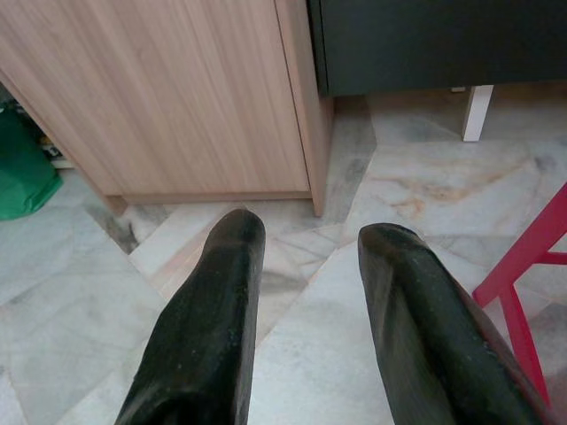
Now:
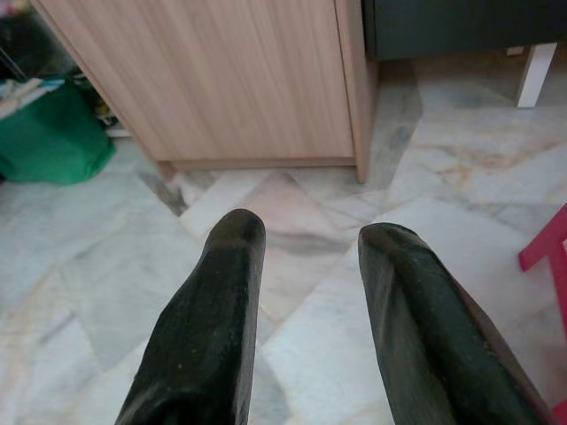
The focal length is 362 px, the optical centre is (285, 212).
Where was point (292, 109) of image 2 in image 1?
[245, 144]
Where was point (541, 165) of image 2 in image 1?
[488, 197]
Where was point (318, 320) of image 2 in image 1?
[275, 363]
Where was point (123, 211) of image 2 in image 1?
[67, 249]
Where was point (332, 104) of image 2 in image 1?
[285, 140]
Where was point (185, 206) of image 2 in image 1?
[136, 243]
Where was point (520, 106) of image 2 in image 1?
[466, 140]
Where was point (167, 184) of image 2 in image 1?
[117, 219]
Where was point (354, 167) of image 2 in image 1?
[310, 200]
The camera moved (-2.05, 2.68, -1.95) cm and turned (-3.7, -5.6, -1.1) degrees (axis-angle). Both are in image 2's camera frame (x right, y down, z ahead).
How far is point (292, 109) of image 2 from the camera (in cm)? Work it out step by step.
Match in image 1: (245, 144)
Lens distortion: small
With the camera's turn undone = (245, 144) rotated by (3.7, 5.6, 1.1) degrees = (282, 119)
Disparity in x = 282 - 292 = -10 px
Pixels from centre = 282 - 285 = -3 px
Depth = (focal length · move right - pixels from centre · move ahead) / disparity = (362 · (-2.05) - (-3) · (-1.95)) / (-10) = (-742.1 - 5.85) / (-10) = -747.95 / (-10) = 74.8 cm
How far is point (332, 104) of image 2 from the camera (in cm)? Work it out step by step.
Match in image 1: (285, 140)
Lens distortion: small
With the camera's turn undone = (285, 140) rotated by (3.7, 5.6, 1.1) degrees = (322, 115)
Disparity in y = 115 - 104 = 11 px
Pixels from centre = 115 - 212 = -97 px
Depth = (focal length · move down - pixels from centre · move ahead) / disparity = (362 · 2.68 - (-97) · (-1.95)) / 11 = (970.16 - 189.15) / 11 = 781.01 / 11 = 71.0 cm
